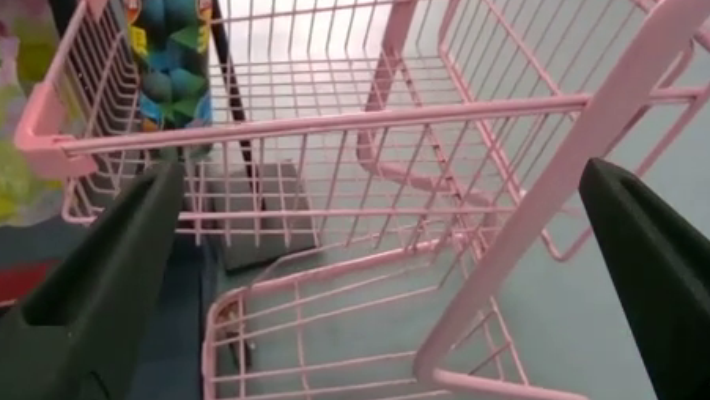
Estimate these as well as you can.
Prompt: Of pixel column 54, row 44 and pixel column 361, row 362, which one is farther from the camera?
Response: Pixel column 361, row 362

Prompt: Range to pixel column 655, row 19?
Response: 29.2 cm

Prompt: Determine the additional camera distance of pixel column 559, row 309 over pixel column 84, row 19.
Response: 57.7 cm

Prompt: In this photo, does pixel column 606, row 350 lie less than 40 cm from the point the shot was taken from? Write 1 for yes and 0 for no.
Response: 0

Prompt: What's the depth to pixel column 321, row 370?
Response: 94.0 cm

